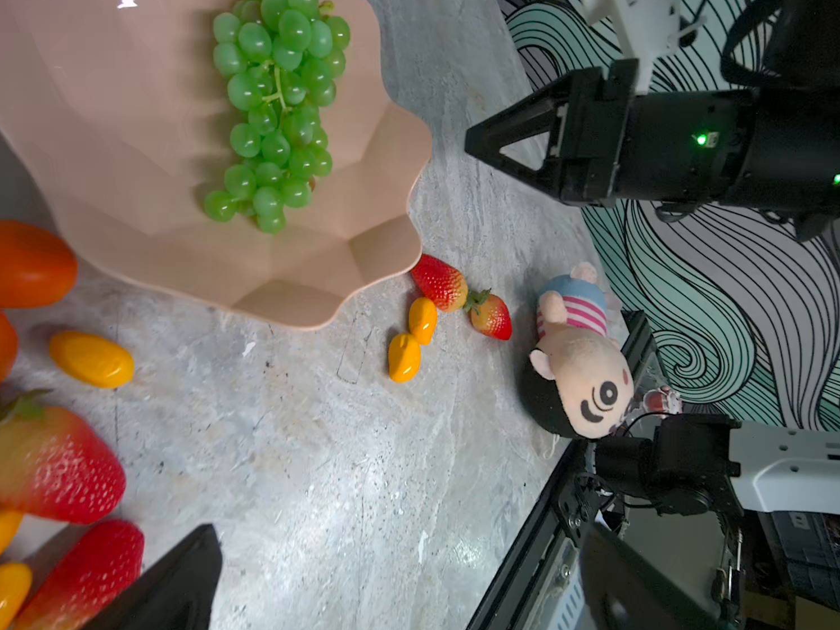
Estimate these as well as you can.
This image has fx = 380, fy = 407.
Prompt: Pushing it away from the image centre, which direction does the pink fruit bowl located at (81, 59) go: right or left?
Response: left

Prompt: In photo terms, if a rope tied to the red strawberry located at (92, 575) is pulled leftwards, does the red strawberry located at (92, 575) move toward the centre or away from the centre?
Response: away from the centre

